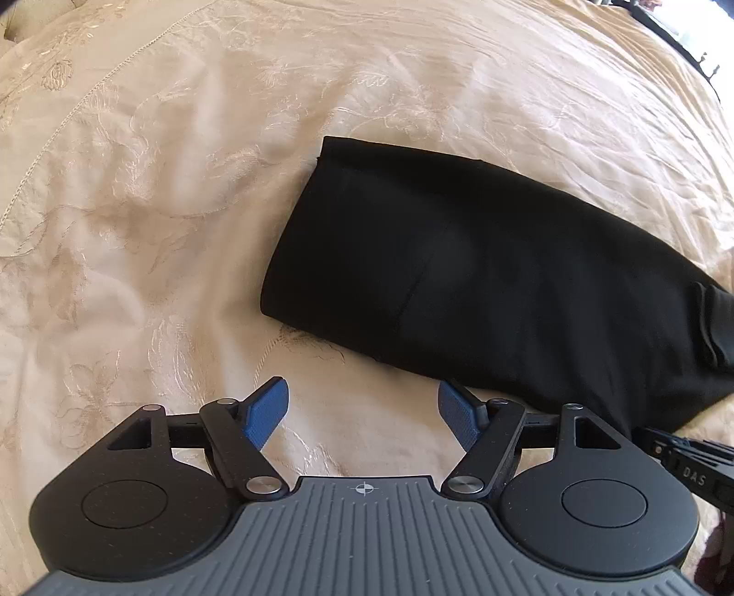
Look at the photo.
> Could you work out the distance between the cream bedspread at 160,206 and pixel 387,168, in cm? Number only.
16.8
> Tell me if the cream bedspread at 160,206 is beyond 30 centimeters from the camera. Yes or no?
No.
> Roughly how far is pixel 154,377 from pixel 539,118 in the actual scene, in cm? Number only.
41.0
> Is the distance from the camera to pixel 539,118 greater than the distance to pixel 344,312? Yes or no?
Yes.
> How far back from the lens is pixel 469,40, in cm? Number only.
34.4
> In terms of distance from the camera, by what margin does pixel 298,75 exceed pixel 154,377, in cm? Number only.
9.8
